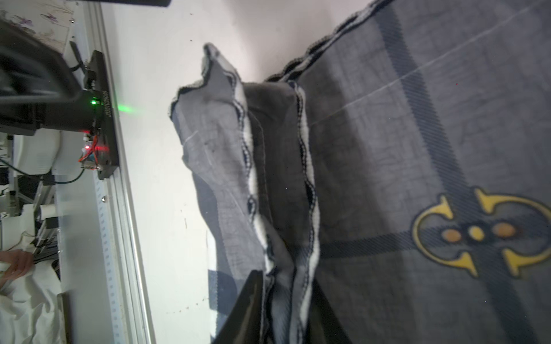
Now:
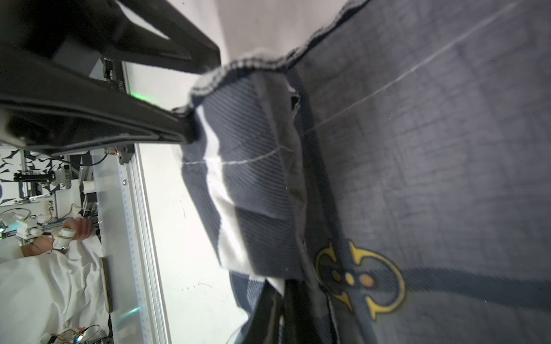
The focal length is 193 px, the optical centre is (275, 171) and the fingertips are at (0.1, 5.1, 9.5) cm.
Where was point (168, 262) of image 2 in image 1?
[161, 282]
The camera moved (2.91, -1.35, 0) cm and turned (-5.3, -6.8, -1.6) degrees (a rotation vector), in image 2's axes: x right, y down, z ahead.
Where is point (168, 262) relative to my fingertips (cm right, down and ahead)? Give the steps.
In image 1: (161, 282)
Lens distortion: small
With the camera's turn undone = (161, 282) rotated by (5.3, 6.8, 1.6) degrees = (192, 251)
Shift in x = 192 − 168 = 24 px
Pixels from centre = 192 − 275 = -83 px
Depth = (focal length × move right − pixels from centre × move ahead) / shift = (193 × 2.91 − (-83) × 0) / 24 = (561.63 − 0) / 24 = 561.63 / 24 = 23.4 cm
Right of the camera ≈ -13.0 cm
Down from the camera ≈ 10.3 cm
Offset = (right, down, depth) − fingertips = (-13.0, 10.3, 23.4) − (0.1, 5.1, 9.5) = (-13.1, 5.2, 13.9) cm
Would closing now pinch that exact spot? no
